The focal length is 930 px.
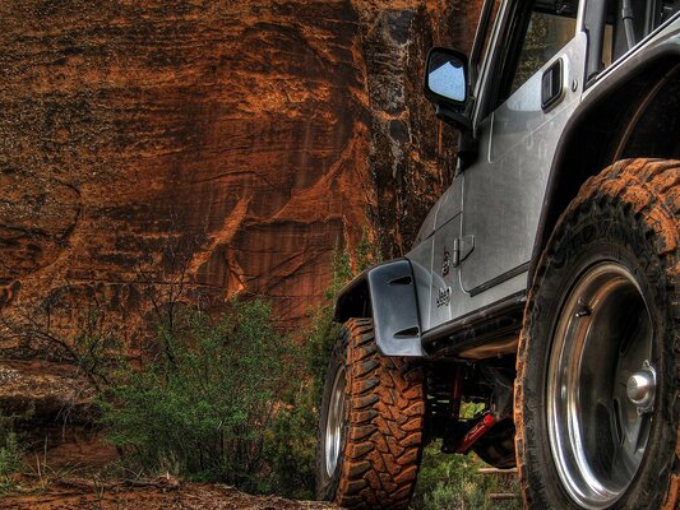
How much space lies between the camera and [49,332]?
10.3 metres

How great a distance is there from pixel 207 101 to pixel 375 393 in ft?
27.7

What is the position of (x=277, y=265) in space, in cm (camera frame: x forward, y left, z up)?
(1173, 79, -14)

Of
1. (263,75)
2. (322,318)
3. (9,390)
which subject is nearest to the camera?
(322,318)

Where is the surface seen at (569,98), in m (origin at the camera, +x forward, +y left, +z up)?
(2.92, -0.72, 0.49)

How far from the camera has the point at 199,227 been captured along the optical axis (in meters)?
11.8

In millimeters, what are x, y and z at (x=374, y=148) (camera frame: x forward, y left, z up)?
(12775, -473, 1462)

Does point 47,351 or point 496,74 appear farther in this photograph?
point 47,351

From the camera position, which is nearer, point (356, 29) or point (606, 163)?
point (606, 163)

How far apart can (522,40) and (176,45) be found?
9360 mm

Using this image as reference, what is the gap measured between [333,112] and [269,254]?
2153 millimetres

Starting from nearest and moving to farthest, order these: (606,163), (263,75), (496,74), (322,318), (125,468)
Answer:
(606,163)
(496,74)
(125,468)
(322,318)
(263,75)

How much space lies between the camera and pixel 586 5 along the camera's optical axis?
2.96 meters

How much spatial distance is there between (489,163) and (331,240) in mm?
8392

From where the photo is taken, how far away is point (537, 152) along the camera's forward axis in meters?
3.08

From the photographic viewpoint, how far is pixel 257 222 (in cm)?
1185

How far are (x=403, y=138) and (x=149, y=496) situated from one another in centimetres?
987

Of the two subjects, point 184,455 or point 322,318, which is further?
point 322,318

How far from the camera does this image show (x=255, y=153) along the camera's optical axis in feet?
39.8

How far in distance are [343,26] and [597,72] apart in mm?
10437

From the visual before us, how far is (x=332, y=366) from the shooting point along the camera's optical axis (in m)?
5.37

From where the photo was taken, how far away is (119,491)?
4085 millimetres

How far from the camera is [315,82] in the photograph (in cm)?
1252
